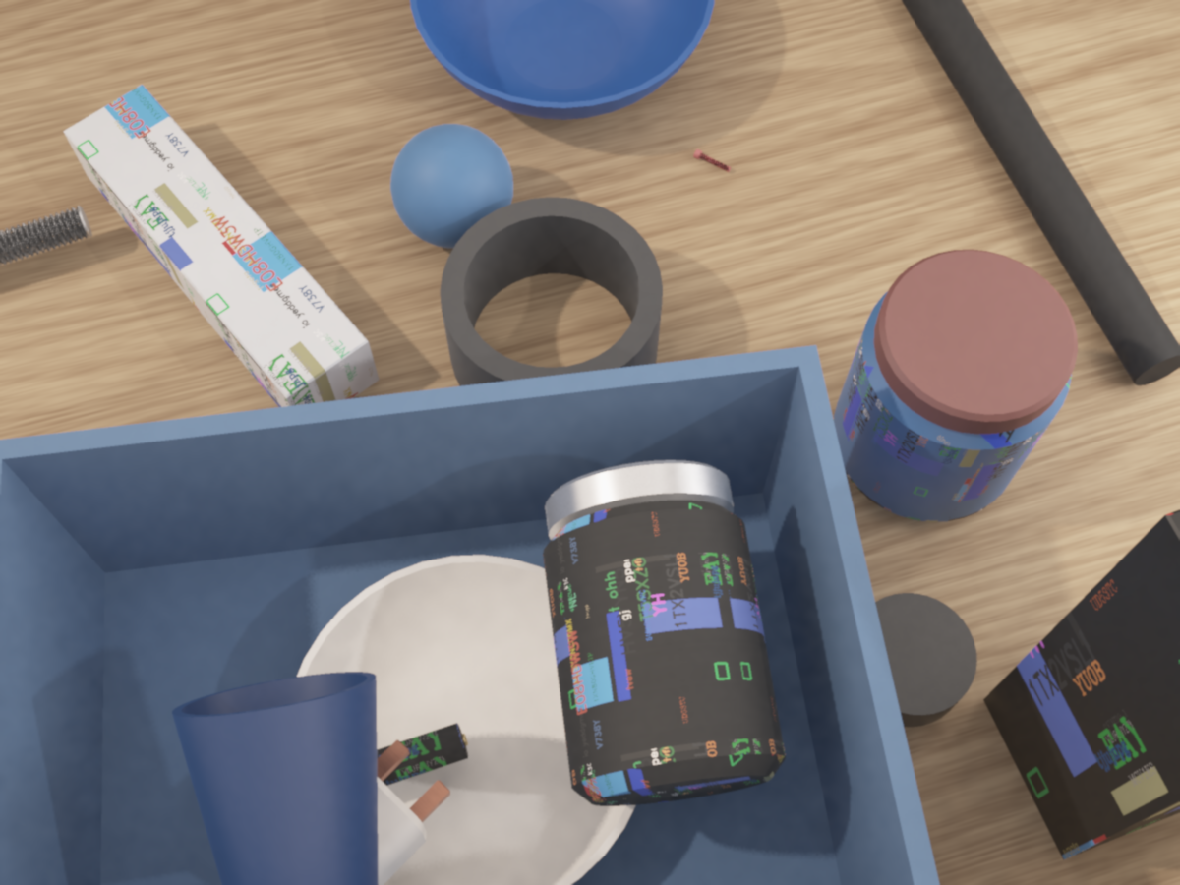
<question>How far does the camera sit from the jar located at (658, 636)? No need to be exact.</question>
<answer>about 48 cm</answer>
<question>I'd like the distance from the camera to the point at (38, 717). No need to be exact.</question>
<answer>about 50 cm</answer>
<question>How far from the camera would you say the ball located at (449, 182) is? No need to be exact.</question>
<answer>about 63 cm</answer>
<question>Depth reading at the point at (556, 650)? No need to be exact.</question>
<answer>about 51 cm</answer>
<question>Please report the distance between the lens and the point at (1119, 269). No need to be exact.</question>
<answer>about 64 cm</answer>
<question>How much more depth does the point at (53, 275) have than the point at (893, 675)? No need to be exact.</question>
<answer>about 10 cm</answer>
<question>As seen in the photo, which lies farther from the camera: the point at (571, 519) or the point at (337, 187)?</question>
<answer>the point at (337, 187)</answer>
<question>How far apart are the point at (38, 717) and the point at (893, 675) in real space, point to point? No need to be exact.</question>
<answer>about 32 cm</answer>
